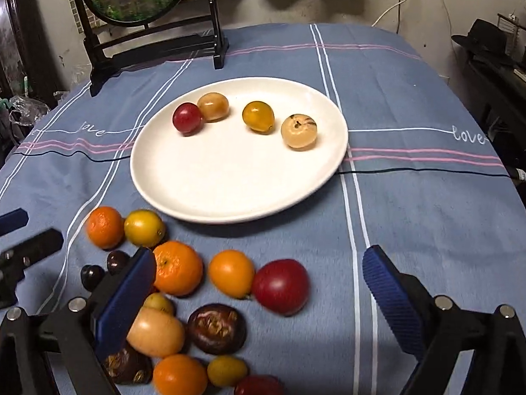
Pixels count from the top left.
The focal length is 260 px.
The small red tomato near x=187, y=118 and the white oval plate near x=225, y=173 sit about 9.7cm from each other.
Edge to edge, the small red tomato near x=187, y=118 spans 3.9cm.
Depth-wise, of the orange fruit near x=178, y=263 and the white oval plate, the nearer is the orange fruit.
